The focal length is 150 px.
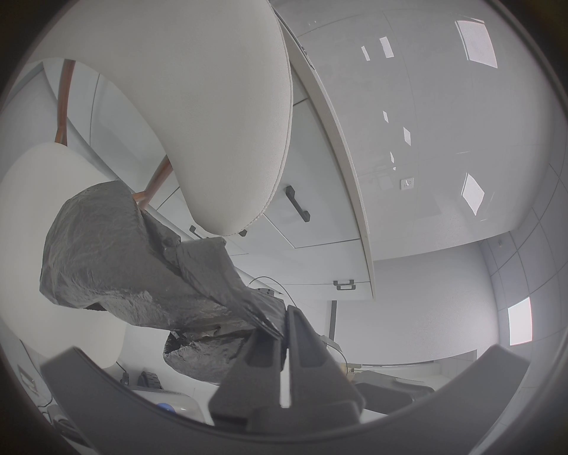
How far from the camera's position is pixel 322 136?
0.227 meters

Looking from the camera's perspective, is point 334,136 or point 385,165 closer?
point 334,136

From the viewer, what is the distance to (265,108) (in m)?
0.104

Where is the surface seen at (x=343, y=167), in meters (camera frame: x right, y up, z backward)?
(0.102, 0.106, -0.247)

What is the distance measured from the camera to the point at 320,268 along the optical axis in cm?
64.2

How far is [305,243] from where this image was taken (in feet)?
1.645

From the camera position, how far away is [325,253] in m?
0.525

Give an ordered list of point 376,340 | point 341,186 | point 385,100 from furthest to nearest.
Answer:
point 376,340 → point 385,100 → point 341,186

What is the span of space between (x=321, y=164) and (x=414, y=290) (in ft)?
8.660

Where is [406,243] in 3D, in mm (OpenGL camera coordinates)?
(1218, -154, -1276)

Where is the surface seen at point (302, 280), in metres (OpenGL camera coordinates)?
(0.098, -0.285, -0.807)

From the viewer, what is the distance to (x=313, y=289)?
3.048ft

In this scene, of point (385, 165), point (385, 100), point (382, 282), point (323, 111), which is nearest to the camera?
point (323, 111)

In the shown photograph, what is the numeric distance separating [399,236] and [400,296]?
1.336m

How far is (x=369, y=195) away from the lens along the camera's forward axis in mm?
975

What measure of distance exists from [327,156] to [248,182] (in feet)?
0.628

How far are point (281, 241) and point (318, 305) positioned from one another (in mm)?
1947

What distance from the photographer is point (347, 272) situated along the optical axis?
630 millimetres

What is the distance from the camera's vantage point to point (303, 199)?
1.145 feet

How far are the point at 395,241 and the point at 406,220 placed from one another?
32.1cm

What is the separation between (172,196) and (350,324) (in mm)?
2694

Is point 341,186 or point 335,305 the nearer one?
point 341,186

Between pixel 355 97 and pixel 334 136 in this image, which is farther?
pixel 355 97
